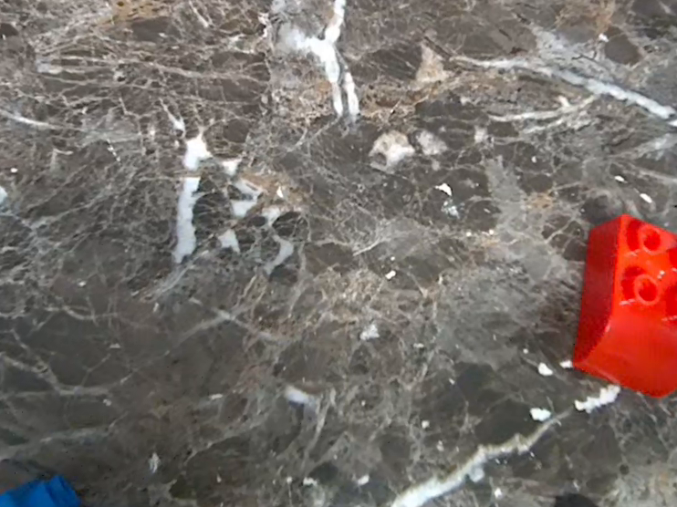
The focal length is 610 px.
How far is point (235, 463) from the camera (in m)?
0.17
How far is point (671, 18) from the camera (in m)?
0.26
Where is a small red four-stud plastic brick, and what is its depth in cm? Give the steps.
Pixel: (639, 341)
Edge pixels: (632, 388), (653, 226)
Apparent span = √((653 - 632)² + (388 - 226)²) = 163 px
Physical span ≈ 5.0 cm
Distance = focal length × physical span / apparent span = 610 × 5.0 / 163 = 18.7 cm
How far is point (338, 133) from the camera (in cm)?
21.3
